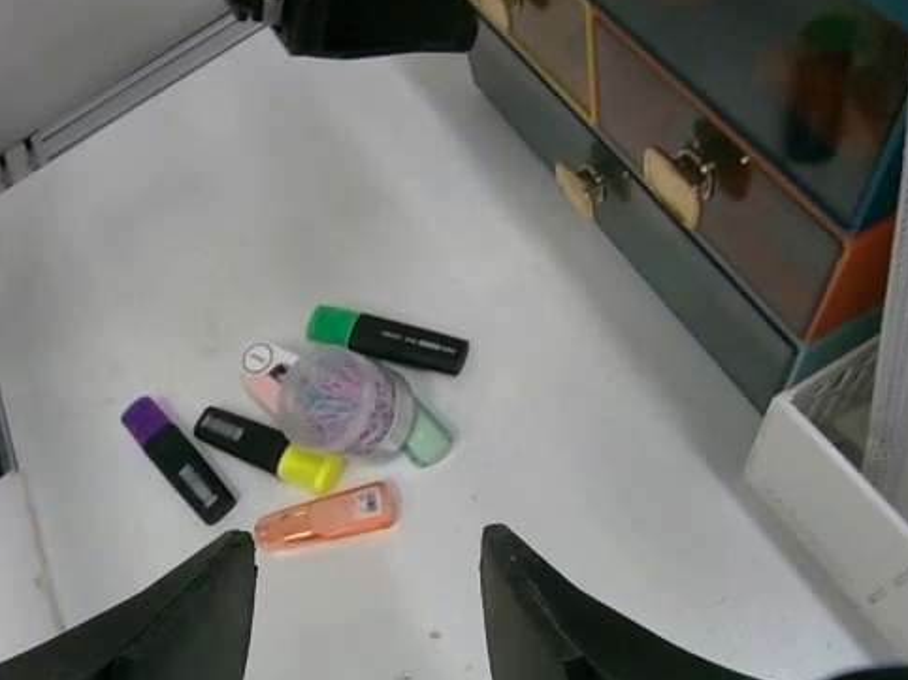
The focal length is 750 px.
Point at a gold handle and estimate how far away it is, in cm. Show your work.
Pixel: (584, 183)
Opposite edges: (580, 166), (580, 213)
Size in the image = 213 − 166 = 47 px
True size ≈ 2.6 cm
Distance = focal length × true size ÷ size in the image = 750 × 2.6 ÷ 47 = 41.5 cm
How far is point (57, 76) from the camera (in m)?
0.722
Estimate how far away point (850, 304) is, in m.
0.288
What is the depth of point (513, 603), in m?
0.104
